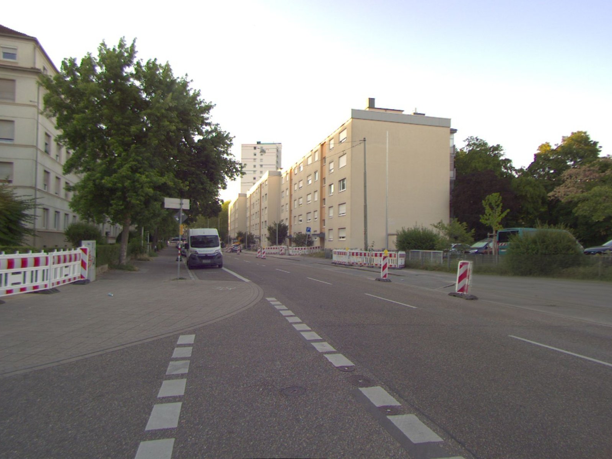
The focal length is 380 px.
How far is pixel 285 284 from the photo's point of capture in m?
13.7

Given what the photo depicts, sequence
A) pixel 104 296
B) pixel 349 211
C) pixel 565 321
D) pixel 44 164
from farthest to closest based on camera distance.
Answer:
pixel 349 211 > pixel 44 164 > pixel 104 296 > pixel 565 321

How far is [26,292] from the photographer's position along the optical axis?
32.4ft

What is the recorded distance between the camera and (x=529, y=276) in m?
12.9

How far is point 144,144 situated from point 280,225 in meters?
44.7

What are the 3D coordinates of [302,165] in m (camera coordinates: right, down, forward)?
(-0.56, -9.82, 60.06)

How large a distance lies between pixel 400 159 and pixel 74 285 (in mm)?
38233

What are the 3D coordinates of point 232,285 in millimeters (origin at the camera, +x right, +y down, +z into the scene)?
(-2492, 1829, 12540)

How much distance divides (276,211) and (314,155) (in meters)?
25.2

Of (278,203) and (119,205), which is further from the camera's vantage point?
(278,203)

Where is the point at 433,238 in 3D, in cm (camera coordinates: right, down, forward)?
(881, 60, 2681)

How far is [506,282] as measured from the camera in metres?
13.9

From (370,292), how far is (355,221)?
29.9 metres

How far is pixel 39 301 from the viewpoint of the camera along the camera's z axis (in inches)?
343

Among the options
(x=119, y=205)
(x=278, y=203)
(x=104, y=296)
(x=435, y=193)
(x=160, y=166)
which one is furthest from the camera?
(x=278, y=203)

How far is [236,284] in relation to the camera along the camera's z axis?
13294 mm

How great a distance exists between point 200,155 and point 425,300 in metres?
14.0

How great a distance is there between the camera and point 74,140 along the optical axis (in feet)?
59.1

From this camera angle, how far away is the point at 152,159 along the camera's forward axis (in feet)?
58.4

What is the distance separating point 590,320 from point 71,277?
47.7 feet

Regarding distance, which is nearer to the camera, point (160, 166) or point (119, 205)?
point (119, 205)

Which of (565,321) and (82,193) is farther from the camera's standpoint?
(82,193)

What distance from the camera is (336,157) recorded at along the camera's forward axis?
151 feet
